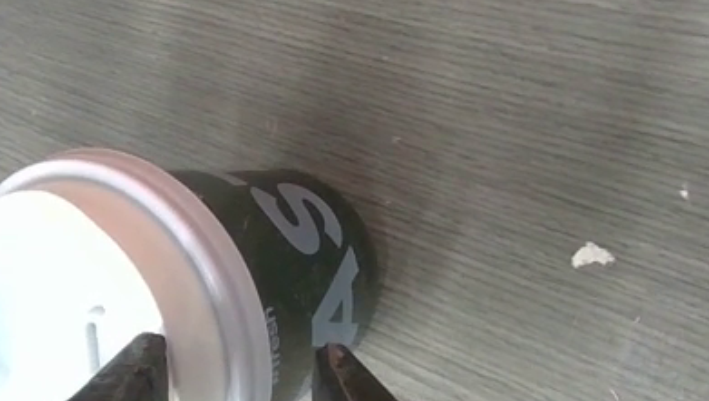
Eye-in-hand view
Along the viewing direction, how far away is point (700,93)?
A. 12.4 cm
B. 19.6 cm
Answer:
B
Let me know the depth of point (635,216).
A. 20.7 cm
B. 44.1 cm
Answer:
A
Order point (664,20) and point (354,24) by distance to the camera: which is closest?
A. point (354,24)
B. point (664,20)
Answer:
B
